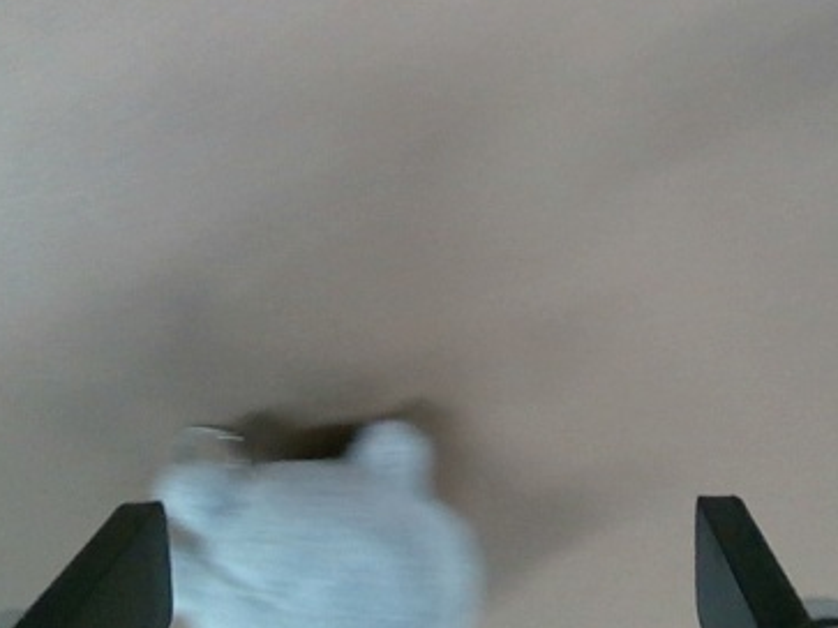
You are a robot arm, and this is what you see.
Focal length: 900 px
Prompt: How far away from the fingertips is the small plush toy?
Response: approximately 13.7 centimeters

